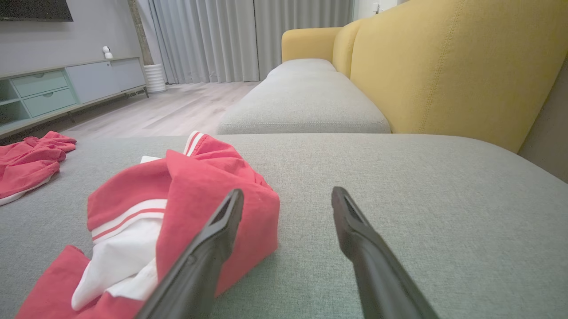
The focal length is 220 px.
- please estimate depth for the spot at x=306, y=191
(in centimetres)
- ~27.4 centimetres
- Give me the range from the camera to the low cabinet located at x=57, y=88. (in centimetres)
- ~174.2 centimetres
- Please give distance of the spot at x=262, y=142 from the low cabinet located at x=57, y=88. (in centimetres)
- ~238.5 centimetres
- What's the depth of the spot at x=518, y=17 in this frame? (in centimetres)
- ~41.7 centimetres
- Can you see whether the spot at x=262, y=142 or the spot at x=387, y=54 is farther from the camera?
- The spot at x=387, y=54
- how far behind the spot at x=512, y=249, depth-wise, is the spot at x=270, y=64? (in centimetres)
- ~340.8 centimetres
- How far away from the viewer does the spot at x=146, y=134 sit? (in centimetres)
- ~165.6 centimetres
